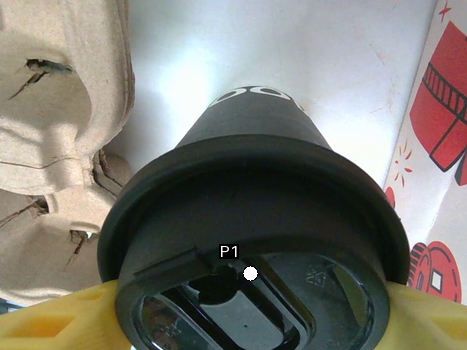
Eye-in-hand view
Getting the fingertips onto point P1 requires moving 0.001 meters left, 0.024 meters up and 0.016 meters back.
